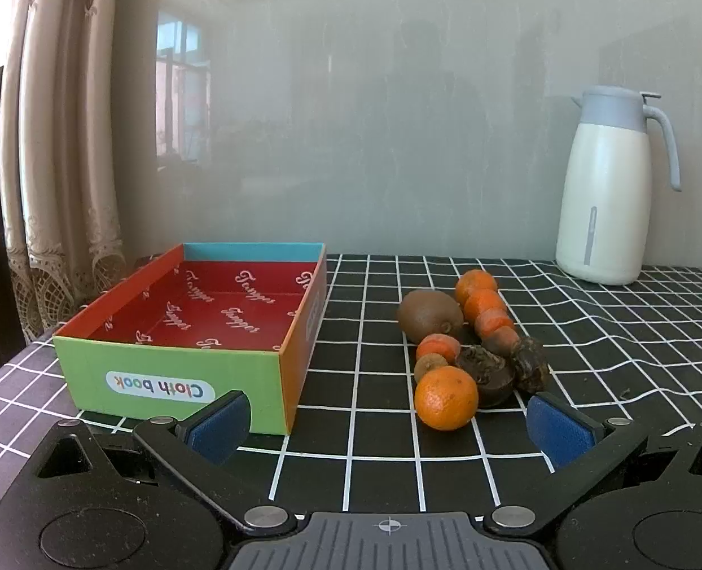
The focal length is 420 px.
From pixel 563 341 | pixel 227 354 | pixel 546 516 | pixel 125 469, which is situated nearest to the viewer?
pixel 546 516

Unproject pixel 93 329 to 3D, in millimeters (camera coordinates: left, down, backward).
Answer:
(201, 33, -282)

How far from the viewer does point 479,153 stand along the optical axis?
583 mm

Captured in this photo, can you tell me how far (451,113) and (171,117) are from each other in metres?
0.444

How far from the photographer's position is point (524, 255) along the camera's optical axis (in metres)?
0.618

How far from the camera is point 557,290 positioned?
1.556 feet

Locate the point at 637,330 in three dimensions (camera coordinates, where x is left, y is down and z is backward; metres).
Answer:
(-0.301, 0.047, -0.369)

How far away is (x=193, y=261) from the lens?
45.8 cm

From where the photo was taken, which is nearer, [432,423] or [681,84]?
[432,423]

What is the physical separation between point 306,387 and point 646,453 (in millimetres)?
251

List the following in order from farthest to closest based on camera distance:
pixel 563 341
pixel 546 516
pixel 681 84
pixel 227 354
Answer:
pixel 681 84
pixel 563 341
pixel 227 354
pixel 546 516

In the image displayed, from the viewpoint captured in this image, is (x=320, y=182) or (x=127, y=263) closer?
(x=320, y=182)

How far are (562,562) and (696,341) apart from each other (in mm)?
443

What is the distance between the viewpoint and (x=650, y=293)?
464 mm

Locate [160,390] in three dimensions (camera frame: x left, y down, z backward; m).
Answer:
(0.118, 0.063, -0.236)

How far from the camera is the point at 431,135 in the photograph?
583mm

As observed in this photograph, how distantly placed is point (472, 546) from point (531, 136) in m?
0.628

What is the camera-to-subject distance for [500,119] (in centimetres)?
56.3

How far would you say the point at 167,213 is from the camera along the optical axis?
660 mm

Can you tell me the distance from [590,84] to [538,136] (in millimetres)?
131

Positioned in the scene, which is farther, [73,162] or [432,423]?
[73,162]

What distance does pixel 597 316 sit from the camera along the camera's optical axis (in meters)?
0.393

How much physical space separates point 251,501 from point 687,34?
2.835 ft
